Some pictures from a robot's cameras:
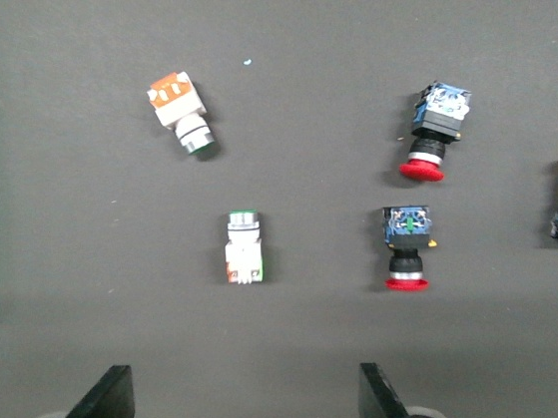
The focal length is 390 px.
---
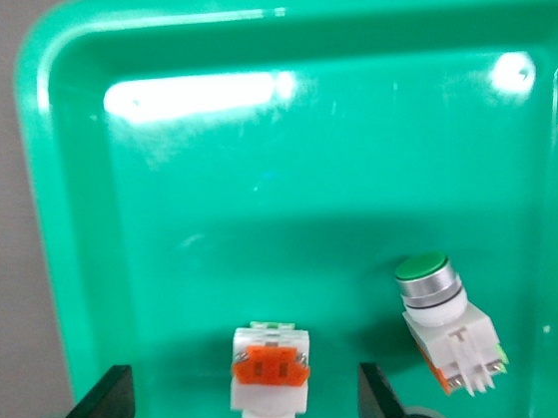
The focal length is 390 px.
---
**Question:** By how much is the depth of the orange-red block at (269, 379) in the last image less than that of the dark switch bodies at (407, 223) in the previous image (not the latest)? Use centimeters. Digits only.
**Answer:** 15.2

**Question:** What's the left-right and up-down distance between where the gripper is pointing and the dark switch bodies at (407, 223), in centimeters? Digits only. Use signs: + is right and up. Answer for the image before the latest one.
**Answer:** +12.8, +6.5

